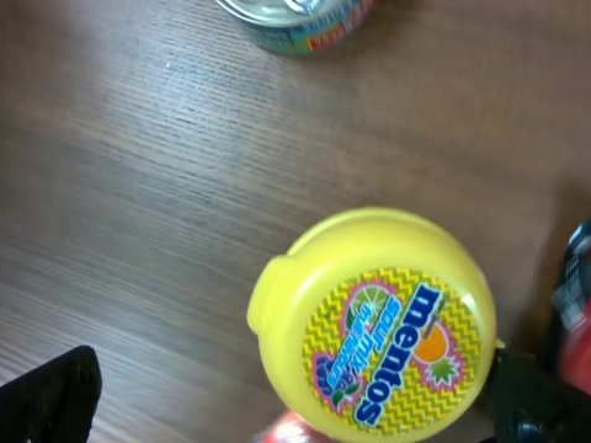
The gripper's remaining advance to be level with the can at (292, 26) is 9.5cm.
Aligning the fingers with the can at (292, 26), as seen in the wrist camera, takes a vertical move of 7.5cm up.
